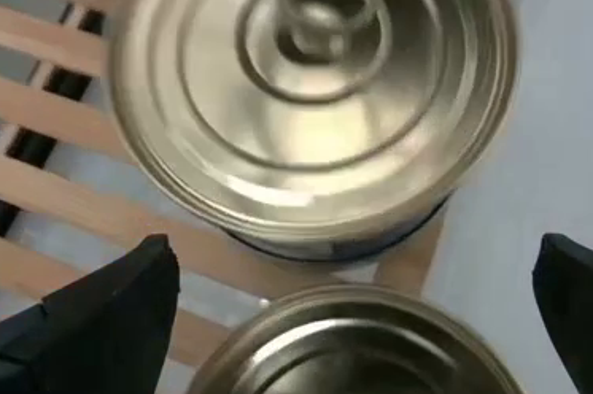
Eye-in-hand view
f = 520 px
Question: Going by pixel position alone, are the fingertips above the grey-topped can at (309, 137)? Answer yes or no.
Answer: No.

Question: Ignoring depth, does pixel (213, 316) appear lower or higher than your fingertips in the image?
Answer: In the image, pixel (213, 316) appears lower than the fingertips.

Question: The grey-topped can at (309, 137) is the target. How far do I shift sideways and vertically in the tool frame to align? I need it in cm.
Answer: Move 1.0 centimeters left and 2.6 centimeters up.

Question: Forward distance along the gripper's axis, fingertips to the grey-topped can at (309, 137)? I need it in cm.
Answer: 0.7 centimeters in the pointing direction.

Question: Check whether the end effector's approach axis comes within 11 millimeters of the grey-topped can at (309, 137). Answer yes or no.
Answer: No.

